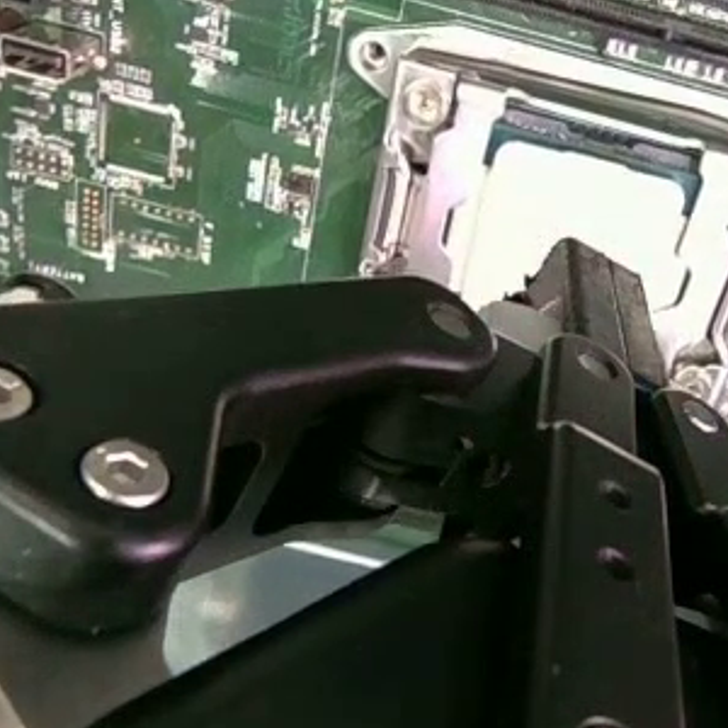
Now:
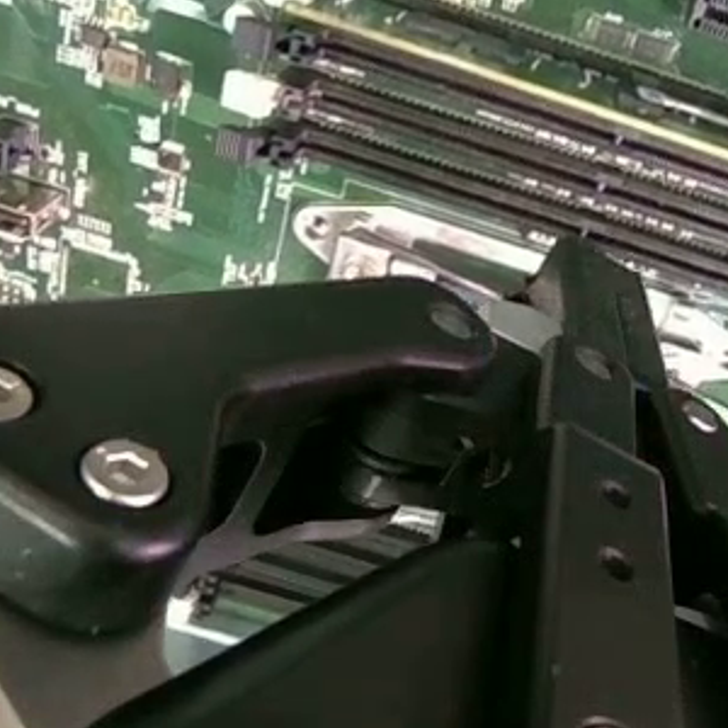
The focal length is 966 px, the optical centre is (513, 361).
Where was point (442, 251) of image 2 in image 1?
[511, 71]
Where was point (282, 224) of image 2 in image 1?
[336, 56]
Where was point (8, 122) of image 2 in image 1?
out of view
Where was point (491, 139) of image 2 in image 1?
out of view
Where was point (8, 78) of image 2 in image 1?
out of view
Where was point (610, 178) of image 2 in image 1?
out of view
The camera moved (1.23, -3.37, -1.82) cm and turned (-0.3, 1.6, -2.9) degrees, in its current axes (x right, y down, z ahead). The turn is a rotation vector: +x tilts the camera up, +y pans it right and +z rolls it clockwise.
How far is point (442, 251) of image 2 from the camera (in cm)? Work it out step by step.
Same point in image 1: (511, 71)
Lens distortion: small
Without the rotation = (511, 71) rotated by (0.3, -1.6, 2.9) degrees = (499, 65)
Parallax in y = 65 - 251 = -186 px
Pixels from centre = 65 - 361 = -296 px
Depth = (focal length × move down - pixels from centre × move ahead) / parallax = (966 × (-3.37) - (-296) × (-1.82)) / (-186) = (-3255.42 - 538.72) / (-186) = -3794.14 / (-186) = 20.4 cm
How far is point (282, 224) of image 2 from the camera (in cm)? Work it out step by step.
Same point in image 1: (336, 56)
Lens distortion: small
Without the rotation = (336, 56) rotated by (0.3, -1.6, 2.9) degrees = (324, 39)
Parallax in y = 39 - 224 = -185 px
Pixels from centre = 39 - 361 = -322 px
Depth = (focal length × move down - pixels from centre × move ahead) / parallax = (966 × (-3.37) - (-322) × (-1.82)) / (-185) = (-3255.42 - 586.04) / (-185) = -3841.46 / (-185) = 20.8 cm
